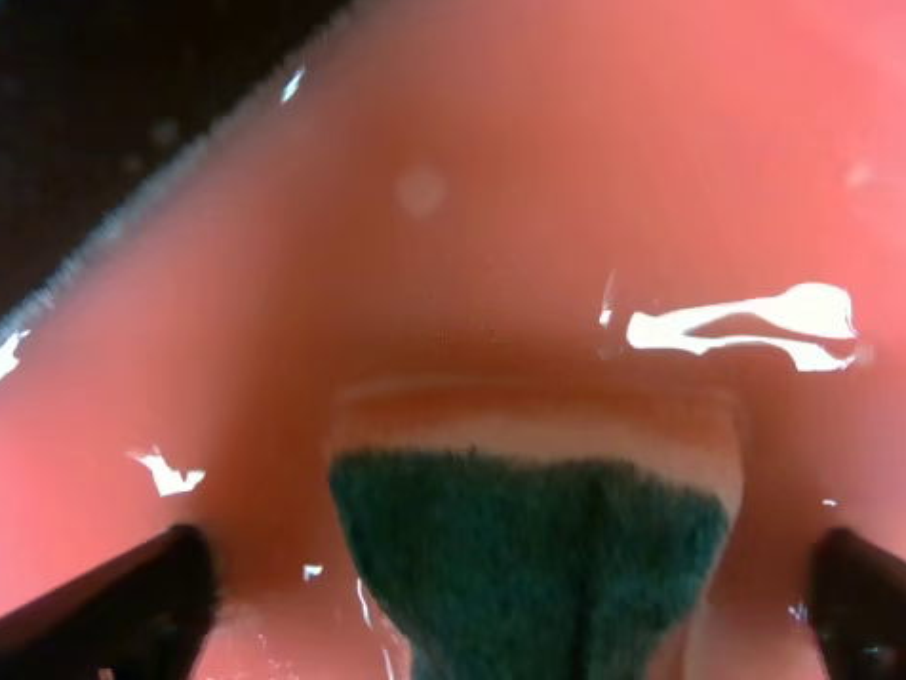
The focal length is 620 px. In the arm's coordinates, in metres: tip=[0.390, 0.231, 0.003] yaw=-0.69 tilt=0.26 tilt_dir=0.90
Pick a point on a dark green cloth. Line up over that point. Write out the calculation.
Dark green cloth: pixel (535, 564)
Going straight down, the gripper lands at: (507, 557)
Gap right in the image ≈ 0.003 m
Gap up in the image ≈ 0.010 m
Image right, in the arm's axes = (cos(yaw), sin(yaw)) = (cos(-0.69), sin(-0.69)) = (0.771, -0.637)
Image up, in the arm's axes = (-sin(yaw), cos(yaw)) = (0.637, 0.771)
Move = gap right × image right + gap up × image up = 0.003 × (0.771, -0.637) + 0.010 × (0.637, 0.771) = (0.009, 0.006) m
New position = tip + move = (0.390, 0.231) + (0.009, 0.006) = (0.399, 0.237) m
Distance to move = √(0.009² + 0.006²) = 0.011 m
Lined up before moving (within 0.02 m)? 0.011 < 0.02, so yes
